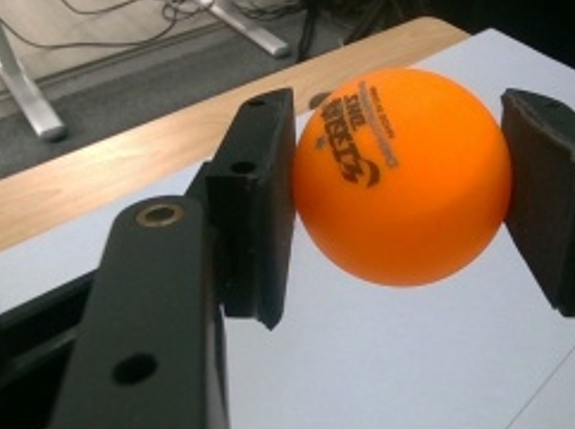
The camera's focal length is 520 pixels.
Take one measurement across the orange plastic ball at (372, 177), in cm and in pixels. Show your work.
True size ≈ 4.2 cm
Edge pixels: (294, 177), (509, 177)
Size in the image = 509 - 294 = 215 px
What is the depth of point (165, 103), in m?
1.638
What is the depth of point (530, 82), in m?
0.571
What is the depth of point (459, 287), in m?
0.358
